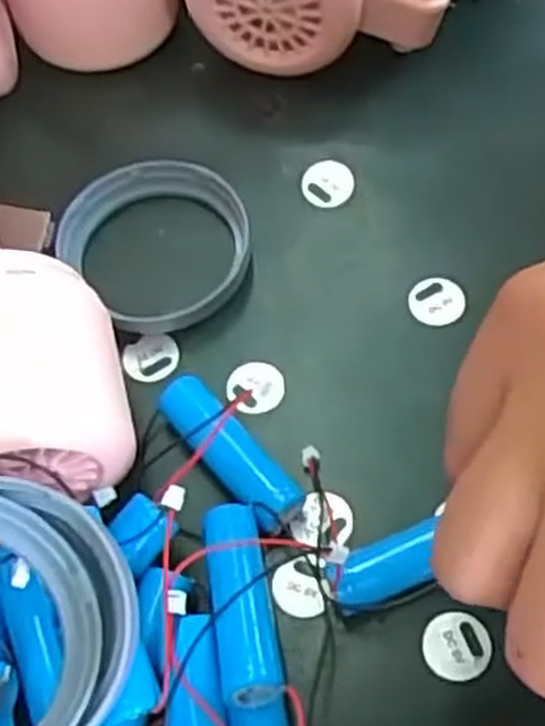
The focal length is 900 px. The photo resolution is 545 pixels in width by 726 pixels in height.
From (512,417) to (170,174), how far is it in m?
0.17

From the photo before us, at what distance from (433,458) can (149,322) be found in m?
0.09

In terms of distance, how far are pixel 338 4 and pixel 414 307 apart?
0.10 metres

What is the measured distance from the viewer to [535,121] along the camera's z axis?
298mm

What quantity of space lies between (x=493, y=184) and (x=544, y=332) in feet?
0.46

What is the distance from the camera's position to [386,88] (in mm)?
311

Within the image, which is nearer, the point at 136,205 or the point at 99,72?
the point at 136,205

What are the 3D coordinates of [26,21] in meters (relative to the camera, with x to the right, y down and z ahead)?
(-0.081, -0.114, 0.309)

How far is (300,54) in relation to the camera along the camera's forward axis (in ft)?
1.01

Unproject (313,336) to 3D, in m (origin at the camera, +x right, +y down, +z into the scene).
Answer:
(0.013, -0.008, 0.273)

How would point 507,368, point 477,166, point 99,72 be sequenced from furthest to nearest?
1. point 99,72
2. point 477,166
3. point 507,368

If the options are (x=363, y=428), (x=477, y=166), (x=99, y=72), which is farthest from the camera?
(x=99, y=72)

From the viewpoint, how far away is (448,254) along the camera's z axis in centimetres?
27.6

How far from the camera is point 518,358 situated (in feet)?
0.52

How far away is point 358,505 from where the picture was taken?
242mm

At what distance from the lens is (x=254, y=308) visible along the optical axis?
0.912 feet

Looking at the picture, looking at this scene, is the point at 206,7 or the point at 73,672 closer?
the point at 73,672

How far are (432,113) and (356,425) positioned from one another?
115mm

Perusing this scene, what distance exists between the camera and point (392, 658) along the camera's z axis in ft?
0.72

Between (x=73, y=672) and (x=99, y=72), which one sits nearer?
(x=73, y=672)

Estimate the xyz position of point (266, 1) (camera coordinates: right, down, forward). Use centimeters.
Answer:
(-0.1, -11.6, 29.3)

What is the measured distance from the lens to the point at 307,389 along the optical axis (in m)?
0.26
